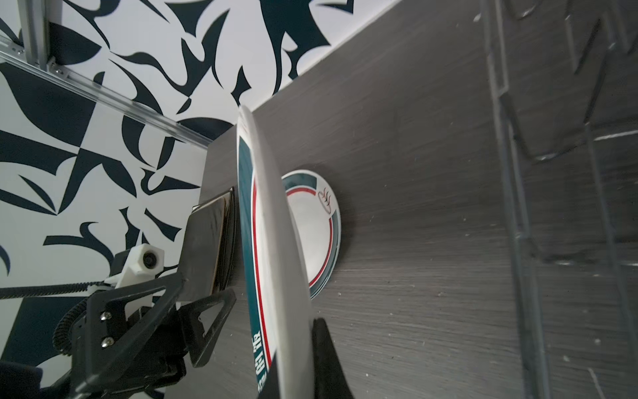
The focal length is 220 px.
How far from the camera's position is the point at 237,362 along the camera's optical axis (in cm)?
6.1

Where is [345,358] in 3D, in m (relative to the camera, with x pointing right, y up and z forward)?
(0.049, -0.175, 0.266)

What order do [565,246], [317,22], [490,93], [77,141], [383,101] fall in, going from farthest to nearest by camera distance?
[77,141]
[317,22]
[383,101]
[490,93]
[565,246]

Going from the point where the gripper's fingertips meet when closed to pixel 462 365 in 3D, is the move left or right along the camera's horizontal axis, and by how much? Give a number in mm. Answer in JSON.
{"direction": "right", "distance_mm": 139}

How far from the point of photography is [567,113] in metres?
0.188

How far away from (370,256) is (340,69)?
30.8cm

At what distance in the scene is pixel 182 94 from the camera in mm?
607

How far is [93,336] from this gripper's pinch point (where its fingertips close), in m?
0.187

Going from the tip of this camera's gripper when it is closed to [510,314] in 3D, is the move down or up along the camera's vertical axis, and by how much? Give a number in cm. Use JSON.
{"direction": "down", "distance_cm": 3.5}

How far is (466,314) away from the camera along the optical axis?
0.660 ft

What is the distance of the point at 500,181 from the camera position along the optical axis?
0.207 meters

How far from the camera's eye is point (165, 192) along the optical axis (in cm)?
69.0

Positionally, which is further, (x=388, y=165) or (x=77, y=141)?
(x=77, y=141)

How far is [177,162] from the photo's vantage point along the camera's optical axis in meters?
0.729

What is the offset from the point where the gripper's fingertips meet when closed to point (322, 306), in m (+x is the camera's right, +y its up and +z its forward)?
(0.026, -0.084, 0.213)

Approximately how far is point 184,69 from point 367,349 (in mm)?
640

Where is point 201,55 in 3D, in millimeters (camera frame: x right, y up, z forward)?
(-229, 305, 497)

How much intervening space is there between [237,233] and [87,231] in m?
0.386

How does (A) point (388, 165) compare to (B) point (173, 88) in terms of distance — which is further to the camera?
(B) point (173, 88)

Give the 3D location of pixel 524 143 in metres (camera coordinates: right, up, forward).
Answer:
(0.197, 0.049, 0.201)

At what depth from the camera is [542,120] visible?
197mm

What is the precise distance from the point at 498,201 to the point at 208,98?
25.94 inches

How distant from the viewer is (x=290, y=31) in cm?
43.5

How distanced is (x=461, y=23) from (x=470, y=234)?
23.7 centimetres

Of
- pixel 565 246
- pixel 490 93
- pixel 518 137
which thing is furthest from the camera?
pixel 490 93

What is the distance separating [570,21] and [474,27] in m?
0.080

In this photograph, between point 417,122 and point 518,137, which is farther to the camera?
point 417,122
